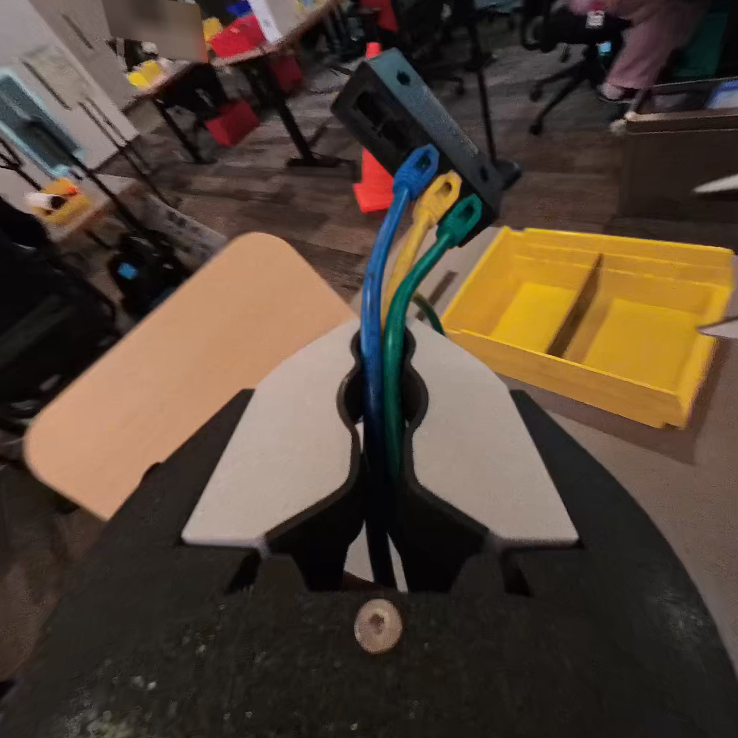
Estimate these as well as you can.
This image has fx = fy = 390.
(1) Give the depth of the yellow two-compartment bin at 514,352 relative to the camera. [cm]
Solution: 48.2 centimeters
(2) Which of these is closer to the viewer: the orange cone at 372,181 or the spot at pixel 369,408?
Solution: The spot at pixel 369,408
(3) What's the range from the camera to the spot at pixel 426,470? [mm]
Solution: 75 millimeters
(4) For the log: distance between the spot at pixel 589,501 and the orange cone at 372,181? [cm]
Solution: 225.3 centimeters
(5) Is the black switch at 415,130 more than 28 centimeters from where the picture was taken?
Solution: No
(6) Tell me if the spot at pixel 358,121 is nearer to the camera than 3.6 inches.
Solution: No
